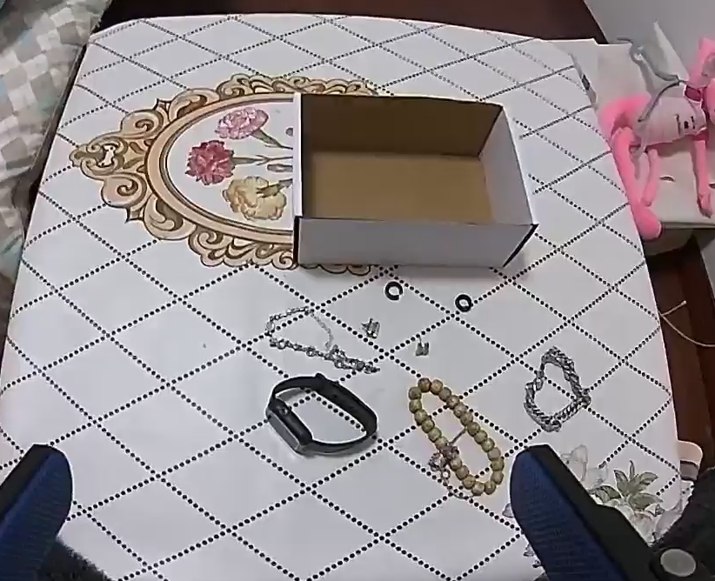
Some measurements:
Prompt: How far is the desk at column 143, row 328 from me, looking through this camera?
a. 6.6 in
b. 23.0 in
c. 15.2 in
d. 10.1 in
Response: c. 15.2 in

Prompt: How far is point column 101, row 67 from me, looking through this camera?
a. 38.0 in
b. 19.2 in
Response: b. 19.2 in

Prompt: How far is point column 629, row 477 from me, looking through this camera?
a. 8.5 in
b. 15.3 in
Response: b. 15.3 in

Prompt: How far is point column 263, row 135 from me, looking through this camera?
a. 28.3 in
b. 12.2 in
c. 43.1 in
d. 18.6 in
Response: d. 18.6 in

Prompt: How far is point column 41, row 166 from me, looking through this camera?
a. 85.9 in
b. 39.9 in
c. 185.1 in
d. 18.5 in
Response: d. 18.5 in

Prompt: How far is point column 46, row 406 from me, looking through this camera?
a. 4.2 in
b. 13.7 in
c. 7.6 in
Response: b. 13.7 in

